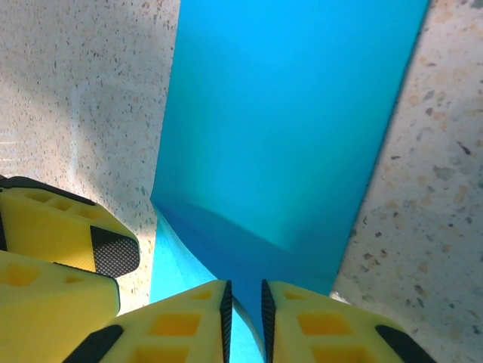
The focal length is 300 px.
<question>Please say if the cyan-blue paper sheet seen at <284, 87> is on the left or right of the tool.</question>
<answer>right</answer>
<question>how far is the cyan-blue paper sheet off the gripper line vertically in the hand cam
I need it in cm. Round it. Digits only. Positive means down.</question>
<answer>-6</answer>
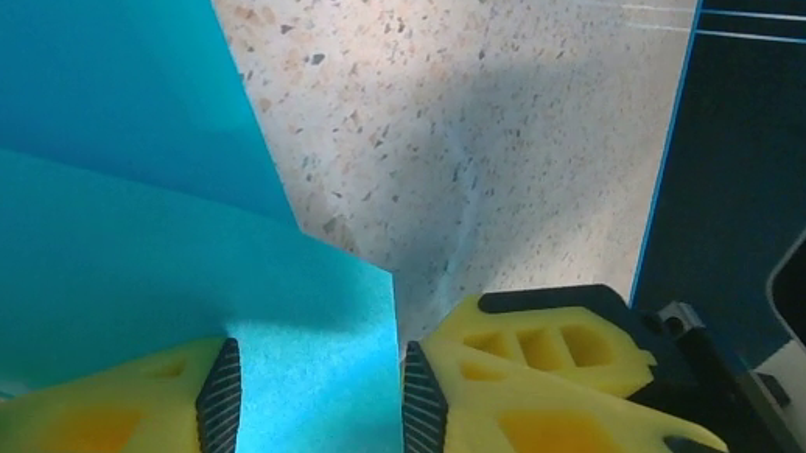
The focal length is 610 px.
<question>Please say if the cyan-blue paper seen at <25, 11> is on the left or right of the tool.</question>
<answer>left</answer>
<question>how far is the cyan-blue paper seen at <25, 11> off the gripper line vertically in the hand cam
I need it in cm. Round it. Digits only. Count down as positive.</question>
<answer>-5</answer>
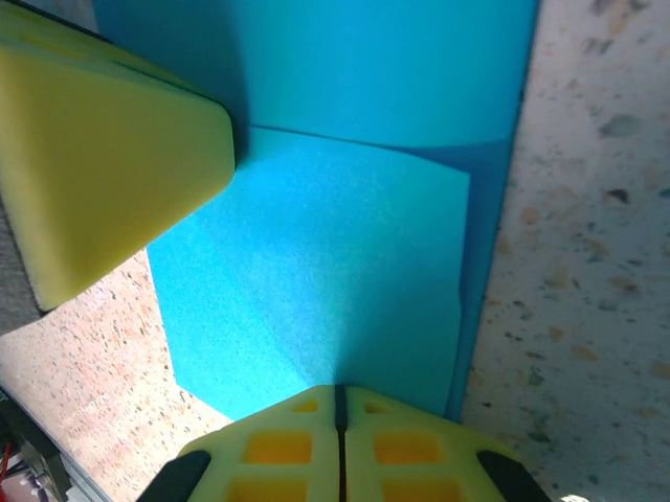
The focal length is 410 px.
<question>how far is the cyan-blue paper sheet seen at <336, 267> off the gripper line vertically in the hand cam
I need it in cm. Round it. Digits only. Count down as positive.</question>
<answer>-4</answer>
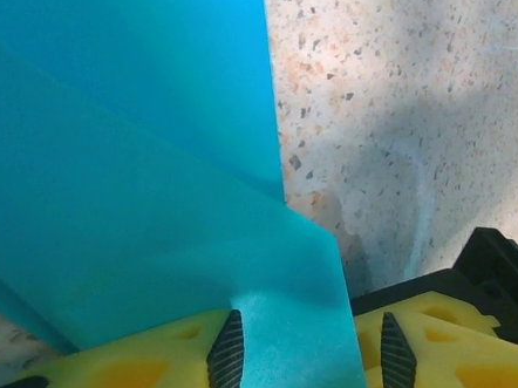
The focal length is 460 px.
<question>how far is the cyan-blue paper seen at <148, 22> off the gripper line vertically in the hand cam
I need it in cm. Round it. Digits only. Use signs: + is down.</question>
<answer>-6</answer>
